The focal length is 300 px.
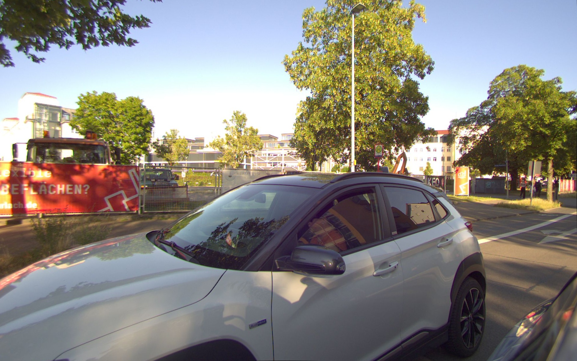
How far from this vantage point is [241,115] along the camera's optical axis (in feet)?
104

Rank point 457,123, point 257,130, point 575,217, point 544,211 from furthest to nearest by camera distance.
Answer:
point 457,123
point 257,130
point 544,211
point 575,217

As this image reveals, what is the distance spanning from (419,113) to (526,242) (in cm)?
1063

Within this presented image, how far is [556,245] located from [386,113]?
9.69 metres

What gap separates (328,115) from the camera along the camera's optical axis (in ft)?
53.7

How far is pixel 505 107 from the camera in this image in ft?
67.5

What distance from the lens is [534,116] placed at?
65.1 feet

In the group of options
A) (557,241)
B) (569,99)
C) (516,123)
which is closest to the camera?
(557,241)

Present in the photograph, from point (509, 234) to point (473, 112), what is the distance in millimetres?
38257

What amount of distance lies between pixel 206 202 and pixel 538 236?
32.6ft

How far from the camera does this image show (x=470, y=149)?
3922 cm

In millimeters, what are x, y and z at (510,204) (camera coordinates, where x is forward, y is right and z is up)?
(18655, 14112, -1649)

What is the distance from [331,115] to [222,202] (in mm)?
17437

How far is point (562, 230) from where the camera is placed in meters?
9.71

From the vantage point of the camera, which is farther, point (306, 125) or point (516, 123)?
point (516, 123)

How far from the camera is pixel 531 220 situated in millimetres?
12400

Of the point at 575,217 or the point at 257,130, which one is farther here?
the point at 257,130

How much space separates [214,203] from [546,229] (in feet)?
39.5

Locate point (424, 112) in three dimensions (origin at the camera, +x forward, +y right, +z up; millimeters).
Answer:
(15144, 7092, 3128)

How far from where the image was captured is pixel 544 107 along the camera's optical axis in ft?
61.7

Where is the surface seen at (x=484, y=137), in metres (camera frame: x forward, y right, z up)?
(39.02, 26.19, 5.02)

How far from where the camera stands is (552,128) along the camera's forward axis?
796 inches

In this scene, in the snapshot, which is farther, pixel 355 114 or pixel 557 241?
pixel 355 114
